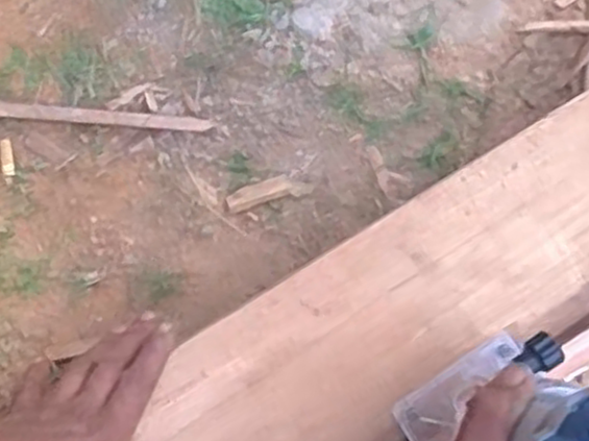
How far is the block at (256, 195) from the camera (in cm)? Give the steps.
Edges: (226, 207), (293, 182)
True size ≈ 5.7 cm
Apparent size = √((293 − 226)² + (207 − 182)²) = 72 px
Focal length ≈ 780 px
Depth = focal length × true size / apparent size = 780 × 5.7 / 72 = 61.8 cm
